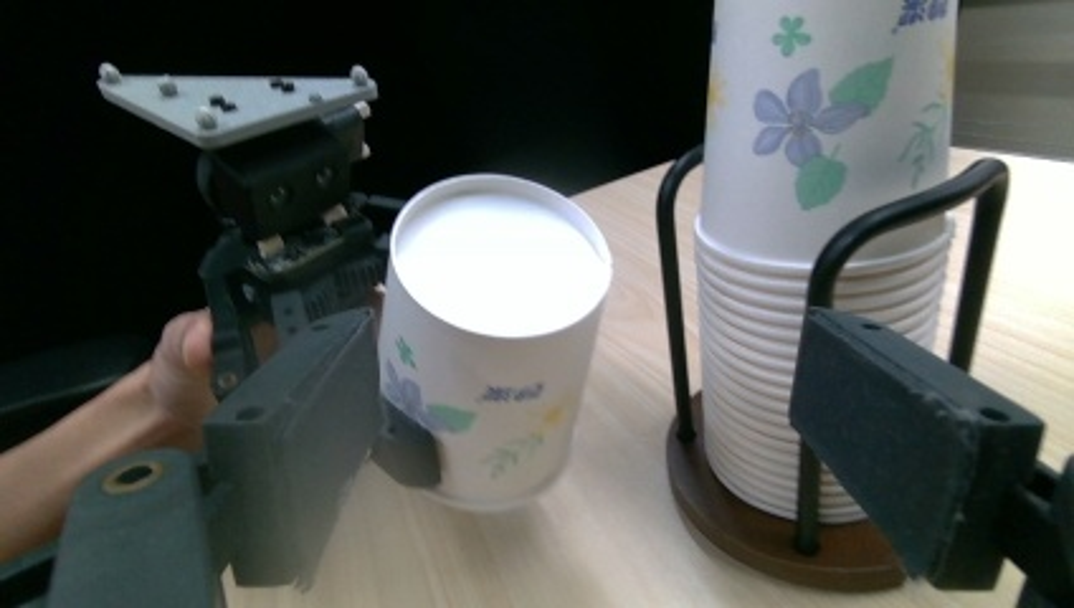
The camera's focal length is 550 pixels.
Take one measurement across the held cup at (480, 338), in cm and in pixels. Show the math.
Physical size ≈ 9.5 cm
Opposite edges: (440, 497), (521, 180)
Apparent size = √((521 − 440)² + (497 − 180)²) = 327 px
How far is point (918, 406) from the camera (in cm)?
6.7
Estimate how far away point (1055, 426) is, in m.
0.216
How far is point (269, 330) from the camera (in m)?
0.201
